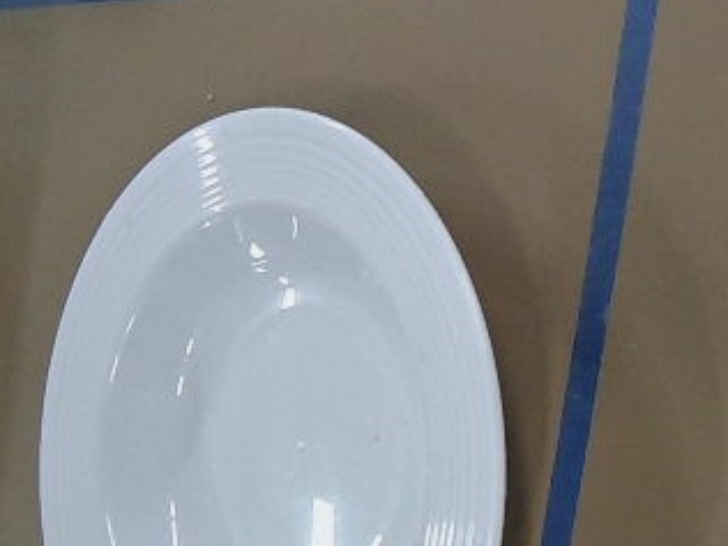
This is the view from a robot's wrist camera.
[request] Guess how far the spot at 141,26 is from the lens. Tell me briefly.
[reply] The estimated depth of the spot at 141,26 from the camera is 0.466m.
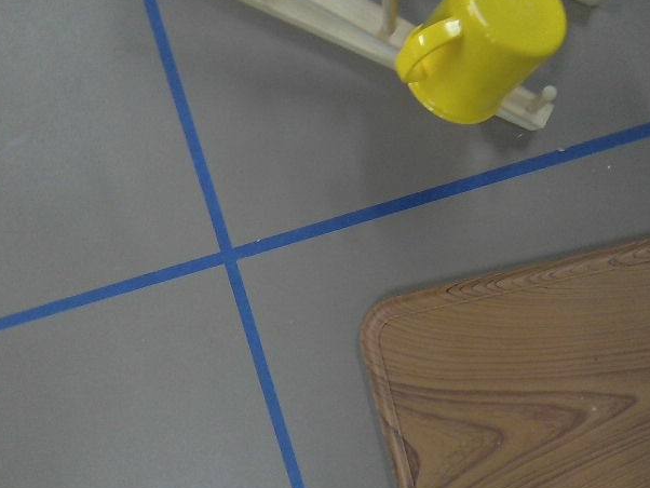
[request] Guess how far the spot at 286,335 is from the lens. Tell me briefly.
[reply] The estimated depth of the spot at 286,335 from the camera is 0.393m.
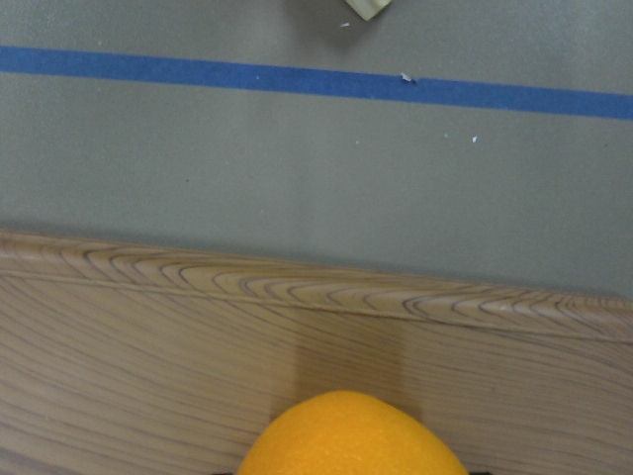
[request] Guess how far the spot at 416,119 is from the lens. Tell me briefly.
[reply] The estimated depth of the spot at 416,119 from the camera is 0.183m.
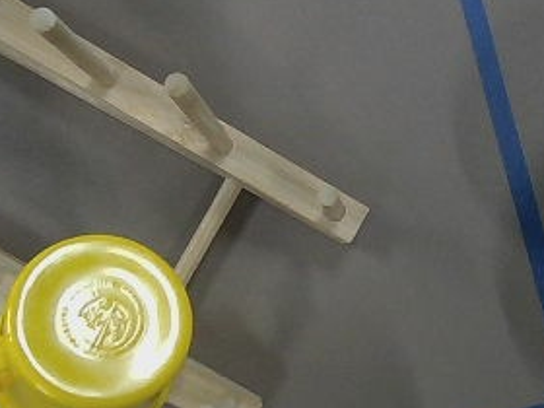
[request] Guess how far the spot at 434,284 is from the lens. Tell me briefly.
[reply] The estimated depth of the spot at 434,284 from the camera is 0.413m.
